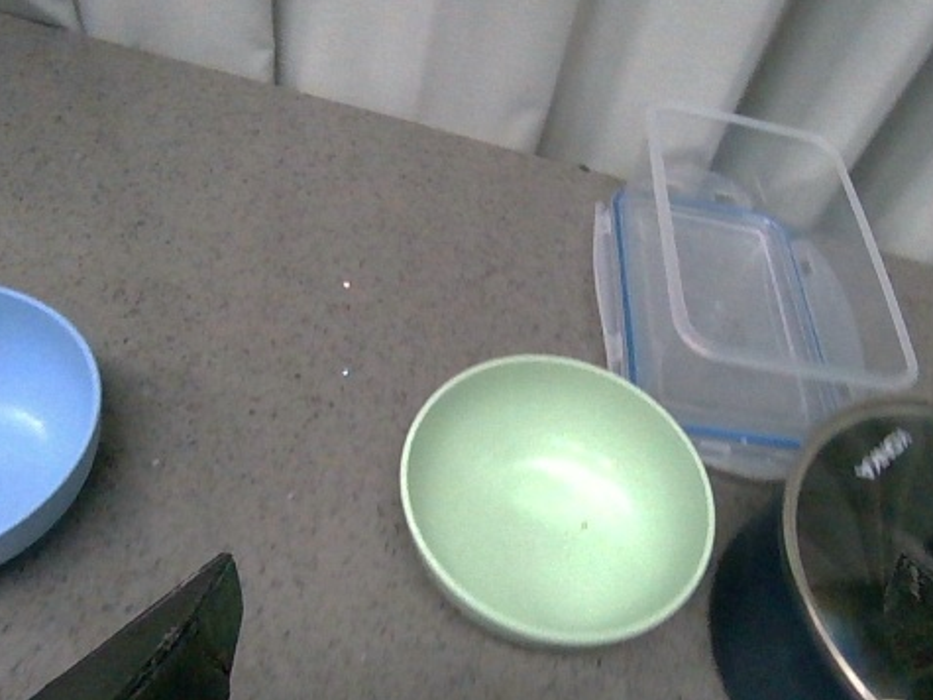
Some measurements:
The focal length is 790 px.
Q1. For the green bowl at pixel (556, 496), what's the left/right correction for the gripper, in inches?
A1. Approximately 1.0 in to the right.

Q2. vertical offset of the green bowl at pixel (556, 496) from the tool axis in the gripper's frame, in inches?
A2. Shift 6.2 in down.

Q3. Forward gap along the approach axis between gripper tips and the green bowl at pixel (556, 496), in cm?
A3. 22.4 cm more.

